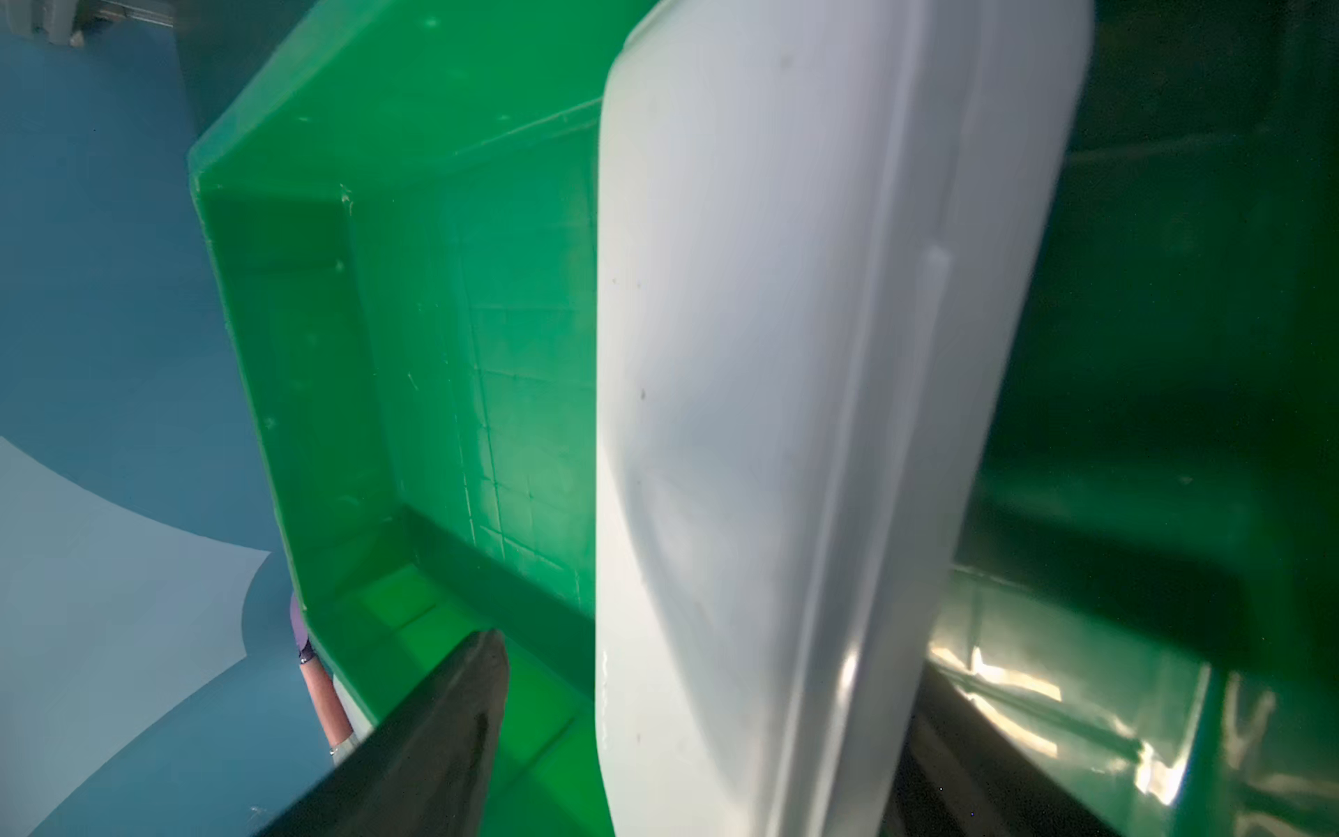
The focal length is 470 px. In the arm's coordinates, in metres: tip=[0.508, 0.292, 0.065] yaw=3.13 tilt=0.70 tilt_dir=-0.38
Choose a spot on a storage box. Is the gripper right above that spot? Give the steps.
Storage box: at (290, 326)
Going straight down, the gripper lands at: (776, 562)
Gap right in the picture ≈ -0.256 m
Gap up in the picture ≈ 0.050 m
Picture right, in the arm's axes = (cos(yaw), sin(yaw)) = (cos(3.13), sin(3.13)) = (-1.000, 0.012)
Picture up, in the arm's axes = (-sin(yaw), cos(yaw)) = (-0.012, -1.000)
Move = gap right × picture right + gap up × picture up = -0.256 × (-1.000, 0.012) + 0.050 × (-0.012, -1.000) = (0.255, -0.053) m
New position = tip + move = (0.508, 0.292) + (0.255, -0.053) = (0.763, 0.239) m
Distance to move = √(0.255² + (-0.053)²) = 0.260 m
Lined up (within 0.02 m)? 0.260 ≥ 0.02, so no
